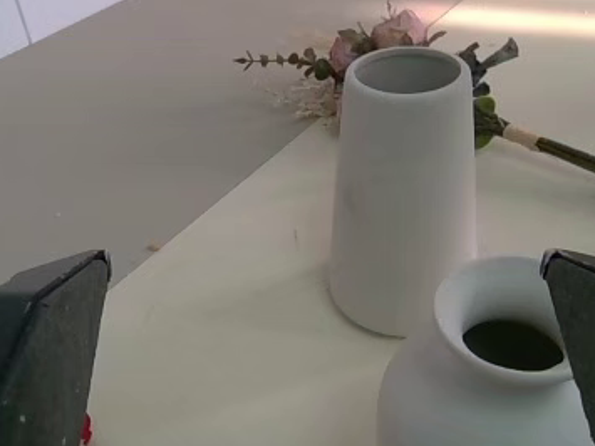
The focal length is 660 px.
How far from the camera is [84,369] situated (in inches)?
3.51

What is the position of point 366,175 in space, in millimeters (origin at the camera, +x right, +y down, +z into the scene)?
(31, -22, 305)

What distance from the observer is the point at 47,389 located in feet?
0.241

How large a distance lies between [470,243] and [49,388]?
0.299m

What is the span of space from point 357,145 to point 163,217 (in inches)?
7.77

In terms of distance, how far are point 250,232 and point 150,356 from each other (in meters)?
0.115

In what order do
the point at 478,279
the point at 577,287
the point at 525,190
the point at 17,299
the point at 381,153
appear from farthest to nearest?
the point at 525,190 → the point at 381,153 → the point at 478,279 → the point at 577,287 → the point at 17,299

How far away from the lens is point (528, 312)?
0.668 ft

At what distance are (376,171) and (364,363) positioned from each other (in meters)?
0.105

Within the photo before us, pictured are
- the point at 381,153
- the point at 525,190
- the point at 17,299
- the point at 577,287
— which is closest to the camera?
the point at 17,299

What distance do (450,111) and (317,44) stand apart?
39.1 cm

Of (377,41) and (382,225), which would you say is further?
(377,41)

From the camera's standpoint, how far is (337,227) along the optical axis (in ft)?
1.108

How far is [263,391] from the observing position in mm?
333

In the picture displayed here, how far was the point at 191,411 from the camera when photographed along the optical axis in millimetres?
326

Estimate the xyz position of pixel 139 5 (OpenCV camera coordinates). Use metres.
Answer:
(-0.194, -0.268, 0.803)

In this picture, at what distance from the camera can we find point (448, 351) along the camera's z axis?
184 millimetres

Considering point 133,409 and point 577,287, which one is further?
point 133,409

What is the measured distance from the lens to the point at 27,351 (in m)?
0.068

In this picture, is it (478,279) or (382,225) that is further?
(382,225)

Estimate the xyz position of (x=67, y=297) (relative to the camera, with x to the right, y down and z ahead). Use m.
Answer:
(-0.029, 0.009, 0.081)

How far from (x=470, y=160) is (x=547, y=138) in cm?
16.5

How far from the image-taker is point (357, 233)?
0.326 meters
